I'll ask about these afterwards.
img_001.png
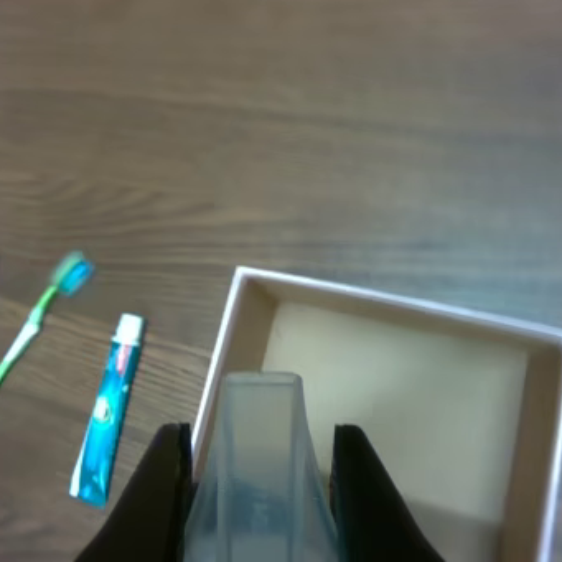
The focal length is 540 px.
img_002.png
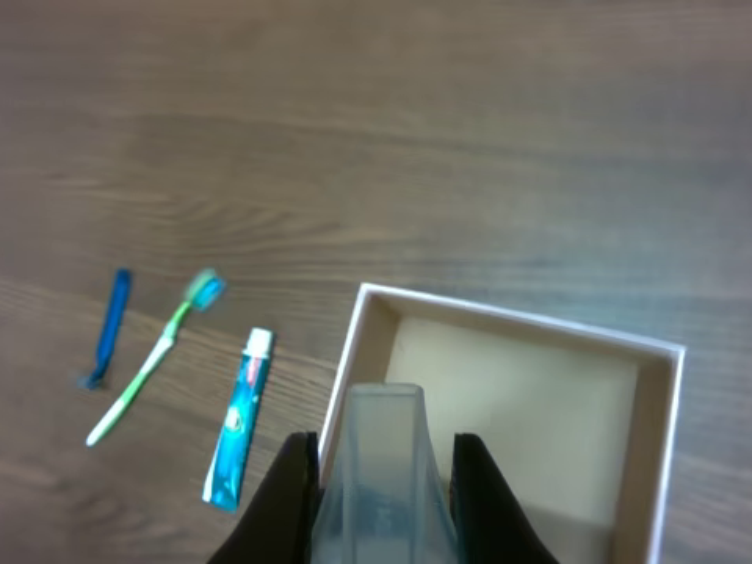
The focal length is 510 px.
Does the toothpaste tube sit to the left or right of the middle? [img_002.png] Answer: left
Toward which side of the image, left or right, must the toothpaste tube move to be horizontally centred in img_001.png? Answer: right
